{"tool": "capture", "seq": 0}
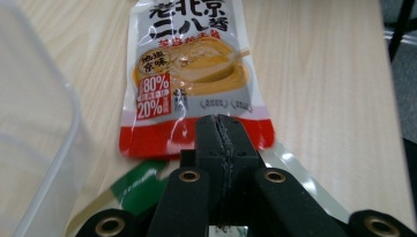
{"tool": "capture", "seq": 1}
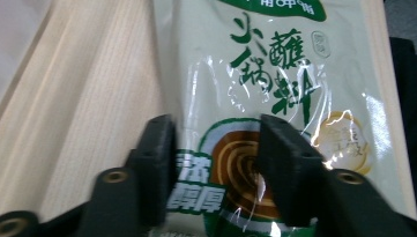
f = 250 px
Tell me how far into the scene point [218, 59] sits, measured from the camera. ~116 millimeters
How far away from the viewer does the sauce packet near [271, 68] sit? ~124 millimeters
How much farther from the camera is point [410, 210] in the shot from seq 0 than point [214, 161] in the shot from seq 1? 67 millimeters
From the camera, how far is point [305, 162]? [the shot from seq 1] ~68 millimeters
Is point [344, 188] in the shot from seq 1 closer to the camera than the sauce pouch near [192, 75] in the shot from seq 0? yes
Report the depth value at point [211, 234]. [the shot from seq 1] ~80 millimeters
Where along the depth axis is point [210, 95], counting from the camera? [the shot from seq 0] ~155 millimeters
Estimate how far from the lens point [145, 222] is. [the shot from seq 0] ~59 millimeters
